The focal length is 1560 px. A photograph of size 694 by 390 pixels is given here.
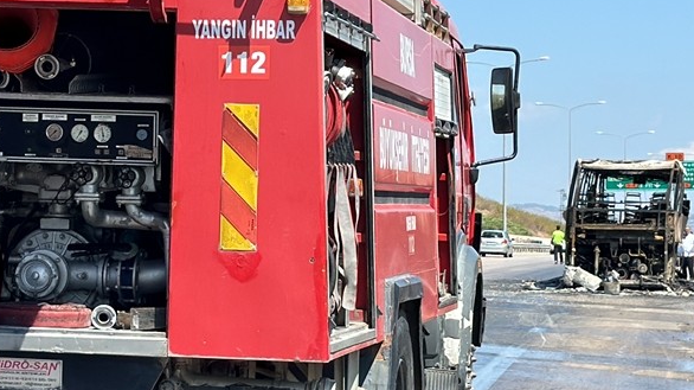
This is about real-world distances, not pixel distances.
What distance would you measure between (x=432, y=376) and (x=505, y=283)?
1210 inches

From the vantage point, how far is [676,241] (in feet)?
118

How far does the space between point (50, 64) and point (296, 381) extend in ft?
5.91

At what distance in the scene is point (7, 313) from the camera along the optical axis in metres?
6.92

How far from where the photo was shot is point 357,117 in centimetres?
759

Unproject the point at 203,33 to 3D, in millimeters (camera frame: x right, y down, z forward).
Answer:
(-607, -679, 6612)

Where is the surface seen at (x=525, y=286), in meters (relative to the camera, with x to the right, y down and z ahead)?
(4.40, 2.25, 38.50)

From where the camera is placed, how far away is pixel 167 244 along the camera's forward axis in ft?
22.4

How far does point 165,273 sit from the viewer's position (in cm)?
706

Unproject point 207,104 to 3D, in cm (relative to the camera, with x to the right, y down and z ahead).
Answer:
(-59, -38, 661)

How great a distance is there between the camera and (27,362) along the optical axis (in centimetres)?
669

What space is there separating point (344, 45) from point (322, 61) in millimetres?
624

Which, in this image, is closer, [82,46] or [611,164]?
[82,46]

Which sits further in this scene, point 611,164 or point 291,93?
point 611,164

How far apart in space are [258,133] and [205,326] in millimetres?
840

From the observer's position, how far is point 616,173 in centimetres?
3631

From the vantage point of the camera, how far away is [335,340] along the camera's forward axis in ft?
21.9

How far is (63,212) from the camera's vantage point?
720 centimetres

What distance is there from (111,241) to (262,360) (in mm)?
1053

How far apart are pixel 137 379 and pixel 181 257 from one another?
1.84 ft
